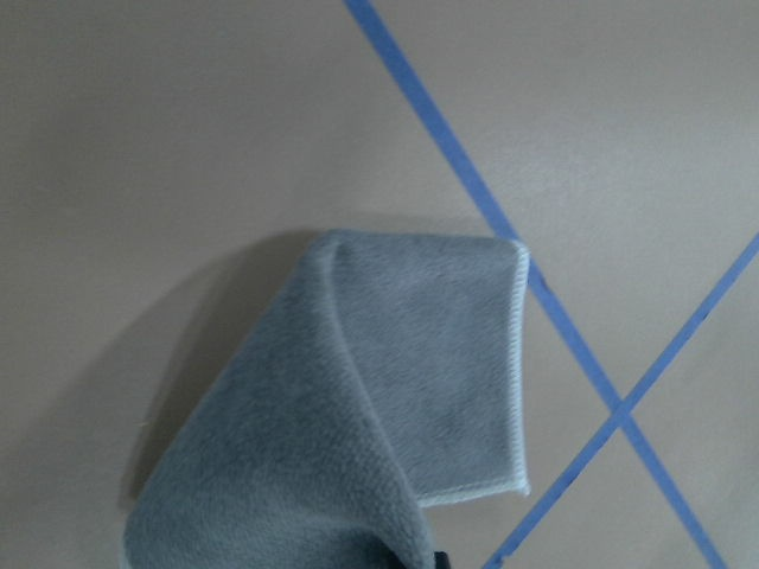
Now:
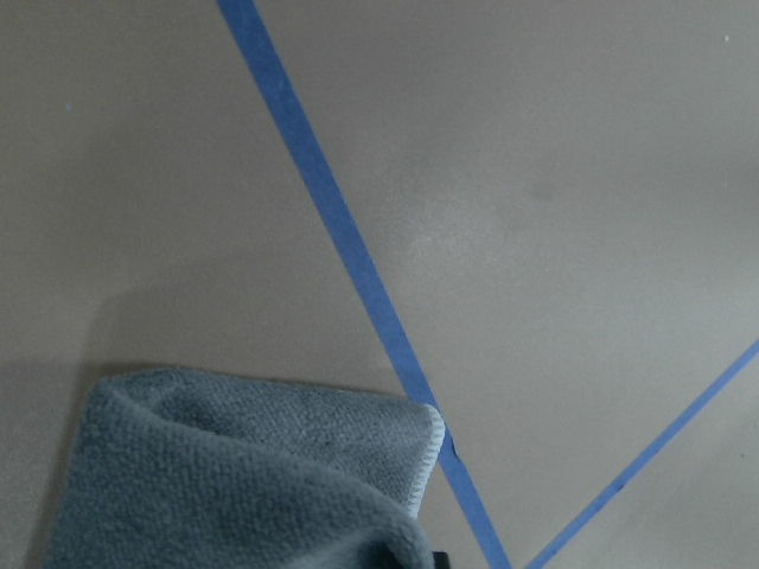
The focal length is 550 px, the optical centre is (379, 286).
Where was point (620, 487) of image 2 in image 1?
[704, 316]
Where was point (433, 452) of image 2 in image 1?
[523, 273]
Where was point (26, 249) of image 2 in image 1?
[207, 141]
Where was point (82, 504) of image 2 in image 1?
[279, 310]
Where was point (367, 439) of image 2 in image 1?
[470, 267]
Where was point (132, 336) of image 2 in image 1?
[285, 200]
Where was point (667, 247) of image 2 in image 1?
[697, 88]
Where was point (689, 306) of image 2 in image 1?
[732, 141]
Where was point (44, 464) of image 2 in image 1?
[242, 301]
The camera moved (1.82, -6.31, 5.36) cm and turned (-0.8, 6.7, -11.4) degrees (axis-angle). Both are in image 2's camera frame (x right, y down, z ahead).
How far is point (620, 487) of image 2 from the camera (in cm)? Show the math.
Match in image 1: (704, 316)
Lens distortion: small
Corrected for the turn = (704, 316) rotated by (0.8, -6.7, 11.4) degrees = (612, 361)
Disparity in y = 361 - 487 = -126 px
Pixels from centre = 361 - 286 = 75 px
Depth = (focal length · move down - pixels from centre · move ahead) / disparity = (550 · (-6.31) - 75 · 5.36) / (-126) = (-3470.5 - 402) / (-126) = -3872.5 / (-126) = 30.7 cm
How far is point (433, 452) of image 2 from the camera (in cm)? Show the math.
Match in image 1: (523, 273)
Lens distortion: small
Corrected for the turn = (523, 273) rotated by (0.8, -6.7, 11.4) degrees = (457, 288)
Disparity in y = 288 - 452 = -164 px
Pixels from centre = 288 - 286 = 2 px
Depth = (focal length · move down - pixels from centre · move ahead) / disparity = (550 · (-6.31) - 2 · 5.36) / (-164) = (-3470.5 - 10.72) / (-164) = -3481.22 / (-164) = 21.2 cm
